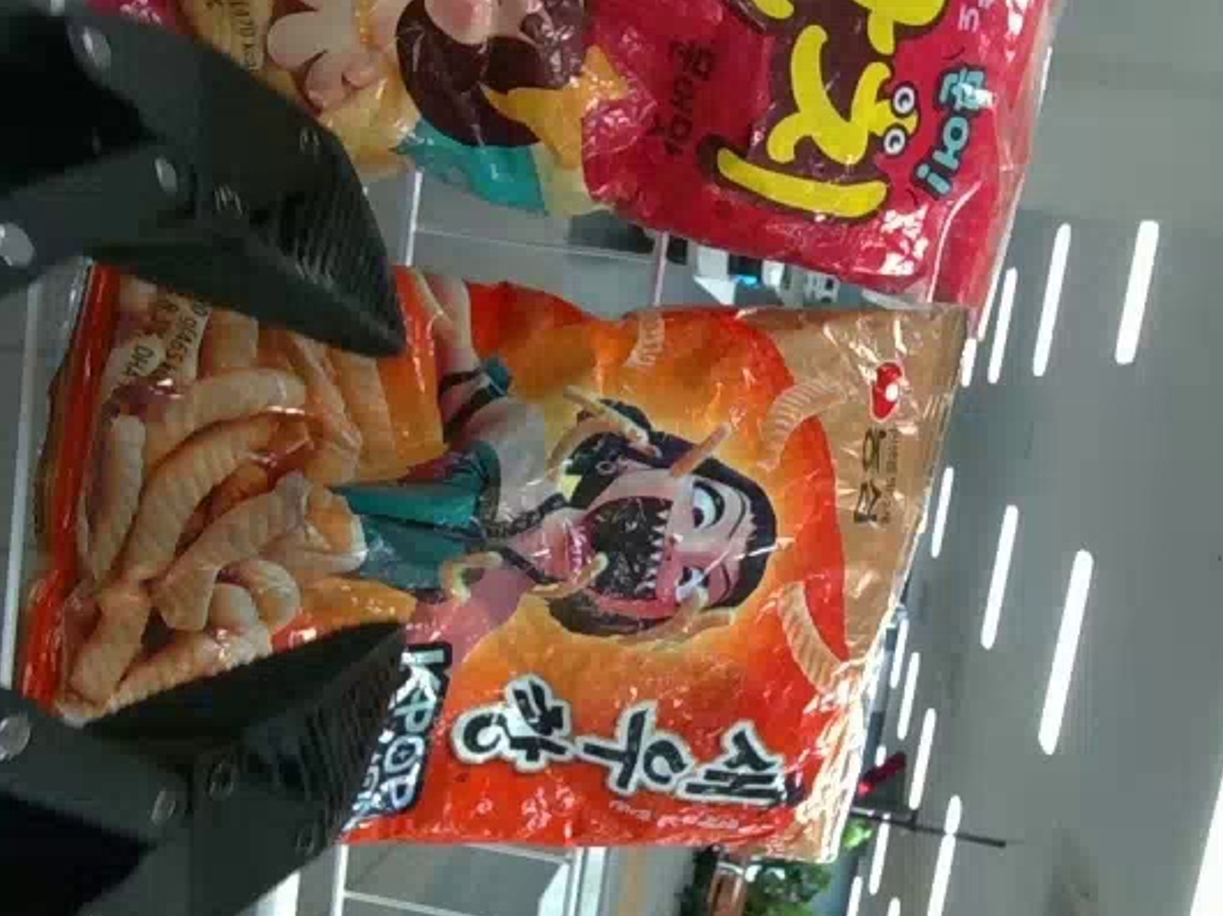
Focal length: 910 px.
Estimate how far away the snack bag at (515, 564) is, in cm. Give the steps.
True size ~ 17.9 cm
Edges: (39, 530), (893, 591)
Apparent size = sqrt((893 - 39)**2 + (591 - 530)**2) = 856 px
Distance = focal length * true size / apparent size = 910 * 17.9 / 856 = 19.0 cm
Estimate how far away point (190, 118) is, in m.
0.11
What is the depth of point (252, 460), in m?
0.17
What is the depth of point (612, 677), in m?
0.21
